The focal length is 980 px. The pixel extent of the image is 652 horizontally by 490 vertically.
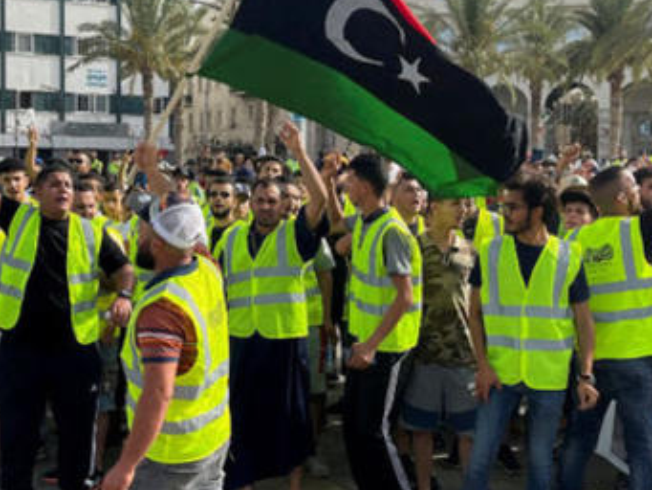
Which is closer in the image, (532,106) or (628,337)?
(628,337)

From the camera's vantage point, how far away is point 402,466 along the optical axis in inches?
213

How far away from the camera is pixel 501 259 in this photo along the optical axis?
16.3 feet

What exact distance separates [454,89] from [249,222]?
1.55m

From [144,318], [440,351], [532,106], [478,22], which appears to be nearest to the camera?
[144,318]

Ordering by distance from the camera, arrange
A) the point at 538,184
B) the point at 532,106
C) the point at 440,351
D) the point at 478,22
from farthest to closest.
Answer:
1. the point at 532,106
2. the point at 478,22
3. the point at 440,351
4. the point at 538,184

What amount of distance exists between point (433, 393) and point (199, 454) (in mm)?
2455

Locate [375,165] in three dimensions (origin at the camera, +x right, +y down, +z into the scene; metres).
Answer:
(0.27, -0.44, 5.45)

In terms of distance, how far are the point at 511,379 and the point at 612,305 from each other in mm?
684

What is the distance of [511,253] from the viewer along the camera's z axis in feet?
16.2

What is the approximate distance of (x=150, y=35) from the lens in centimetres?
3796

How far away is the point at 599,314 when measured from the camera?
16.9 feet

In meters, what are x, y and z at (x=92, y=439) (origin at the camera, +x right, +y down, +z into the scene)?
(-1.33, 1.10, 5.57)

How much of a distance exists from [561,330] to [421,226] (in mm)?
1991

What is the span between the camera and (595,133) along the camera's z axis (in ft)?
178

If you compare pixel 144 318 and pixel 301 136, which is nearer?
pixel 144 318

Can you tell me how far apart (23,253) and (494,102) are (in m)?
2.65

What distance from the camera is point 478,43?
33.8 m

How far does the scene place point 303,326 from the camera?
567cm

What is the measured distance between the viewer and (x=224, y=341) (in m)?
3.79

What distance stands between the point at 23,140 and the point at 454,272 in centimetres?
5438

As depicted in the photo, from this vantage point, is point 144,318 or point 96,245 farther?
point 96,245

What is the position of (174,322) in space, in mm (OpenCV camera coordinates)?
(-535, 274, 3468)
